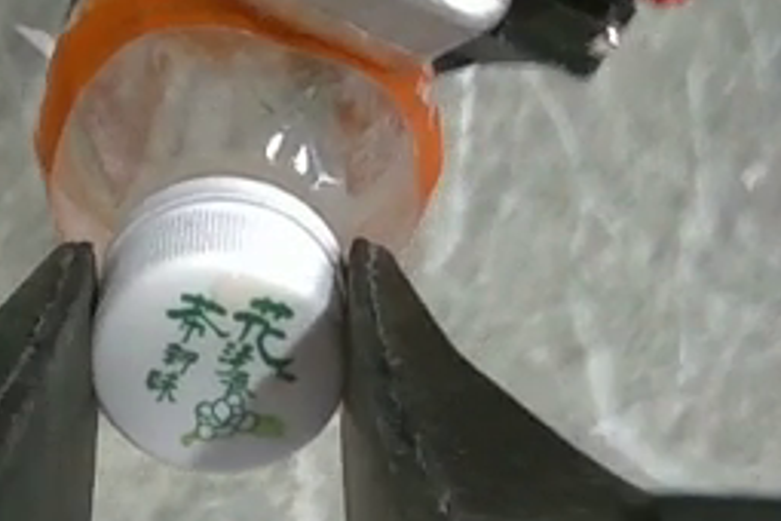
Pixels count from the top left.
Prompt: Grasp planning: width of the white cap at pixel (218, 344)? Reply in plain English.
Response: I'd say 2.2 centimeters.

Prompt: From end to end, how long is the white cap at pixel (218, 344)? Reply in plain English.
Response: I'd put the white cap at pixel (218, 344) at 3.4 centimeters.

Prompt: I want to know how far the white cap at pixel (218, 344) is from the camera. Reply in plain English.
Response: It's roughly 13.3 centimeters from the lens.

Prompt: Estimate the distance that separates the white cap at pixel (218, 344) and the bottle at pixel (225, 148). Reply in plain English.
Response: ~3.0 centimeters

